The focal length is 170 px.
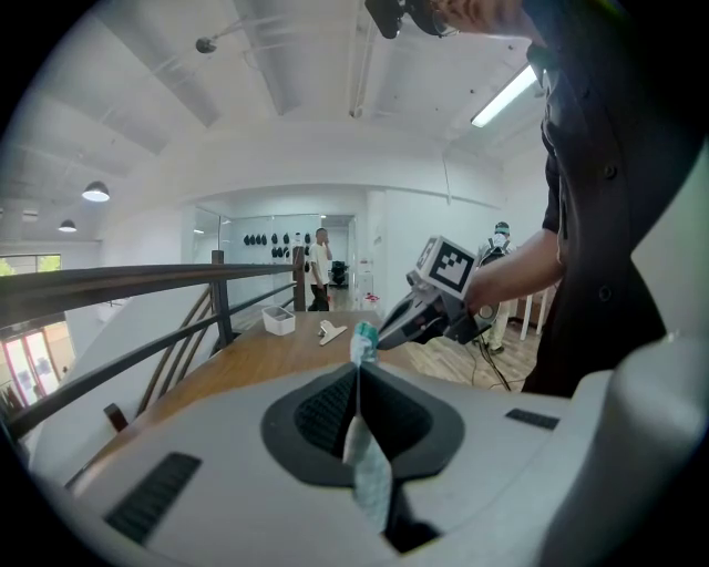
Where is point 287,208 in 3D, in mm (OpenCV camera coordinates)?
(-1691, -1793, 3813)

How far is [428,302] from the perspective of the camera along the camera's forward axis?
8.45 inches

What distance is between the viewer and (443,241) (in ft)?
0.657

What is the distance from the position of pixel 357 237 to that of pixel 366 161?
192.9cm

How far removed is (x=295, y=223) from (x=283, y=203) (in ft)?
1.956

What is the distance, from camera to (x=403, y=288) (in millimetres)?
2393

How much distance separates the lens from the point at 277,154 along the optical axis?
2.018 meters

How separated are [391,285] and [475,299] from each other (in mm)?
2174

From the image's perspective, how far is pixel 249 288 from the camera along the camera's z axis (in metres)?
3.813

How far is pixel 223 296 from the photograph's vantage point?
2.171ft

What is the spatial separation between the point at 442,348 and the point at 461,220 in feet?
6.586

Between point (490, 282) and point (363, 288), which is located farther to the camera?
point (363, 288)

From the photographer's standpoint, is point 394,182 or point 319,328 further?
point 394,182

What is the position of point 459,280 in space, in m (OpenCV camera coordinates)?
(0.135, 0.001, 0.196)

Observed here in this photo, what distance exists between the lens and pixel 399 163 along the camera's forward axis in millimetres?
2182

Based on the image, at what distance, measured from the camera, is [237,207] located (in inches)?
143.37

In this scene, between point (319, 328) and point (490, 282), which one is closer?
point (490, 282)

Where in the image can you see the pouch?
[362, 341]
